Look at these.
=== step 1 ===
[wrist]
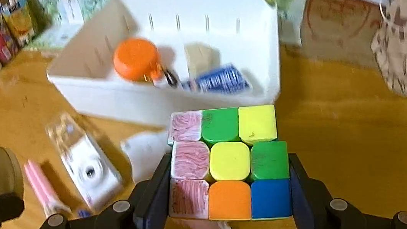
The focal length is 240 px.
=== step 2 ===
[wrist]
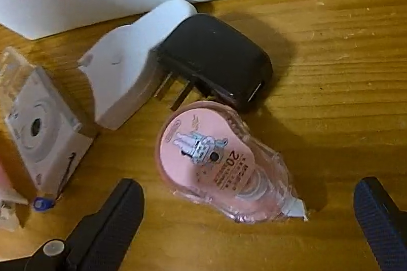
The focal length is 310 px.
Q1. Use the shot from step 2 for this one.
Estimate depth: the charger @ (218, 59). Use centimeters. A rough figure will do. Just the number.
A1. 15

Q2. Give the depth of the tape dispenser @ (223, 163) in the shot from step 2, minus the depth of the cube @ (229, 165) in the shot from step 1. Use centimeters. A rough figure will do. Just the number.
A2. 3

